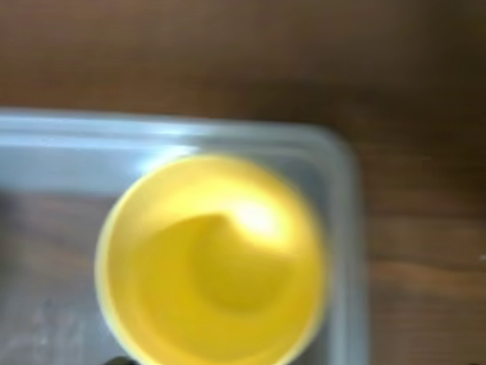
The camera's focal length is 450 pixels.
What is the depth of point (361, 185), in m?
0.262
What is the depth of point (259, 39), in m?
0.268
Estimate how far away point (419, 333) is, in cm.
25.7
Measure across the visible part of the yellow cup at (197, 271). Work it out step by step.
Physical span: about 7.7 cm
Endpoints: (95, 271), (325, 271)
Span in pixels = 325 - 95 = 230 px
